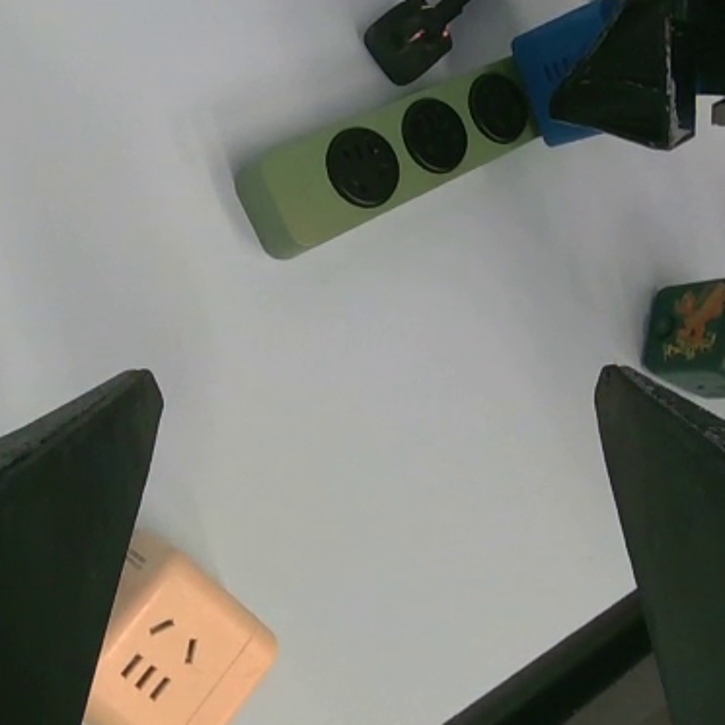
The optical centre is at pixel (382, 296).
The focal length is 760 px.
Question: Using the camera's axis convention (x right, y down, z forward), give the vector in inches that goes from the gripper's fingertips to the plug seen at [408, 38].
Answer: [0.6, -5.7, 8.9]

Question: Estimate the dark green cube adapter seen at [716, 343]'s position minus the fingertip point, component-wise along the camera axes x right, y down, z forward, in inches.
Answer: [7.4, 0.4, 10.8]

